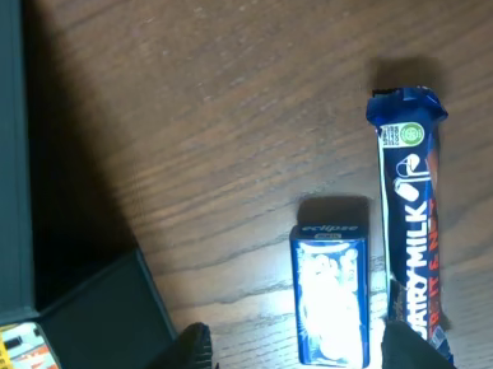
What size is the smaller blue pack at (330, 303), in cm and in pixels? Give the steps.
Actual span ≈ 7.7 cm
Endpoints: (328, 224), (332, 365)
Span in the image = √((332 − 328)² + (365 − 224)²) = 141 px
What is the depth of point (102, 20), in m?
0.21
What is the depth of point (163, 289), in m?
0.26
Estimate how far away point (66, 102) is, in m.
0.23
